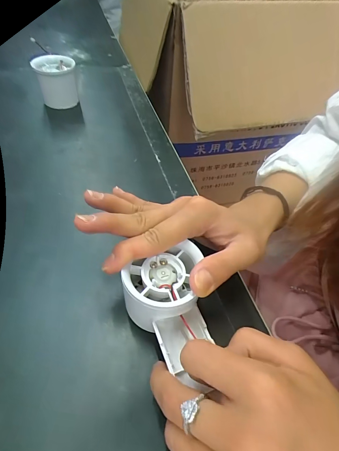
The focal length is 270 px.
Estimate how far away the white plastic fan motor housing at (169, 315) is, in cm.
17.8
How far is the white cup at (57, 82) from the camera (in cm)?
38.5
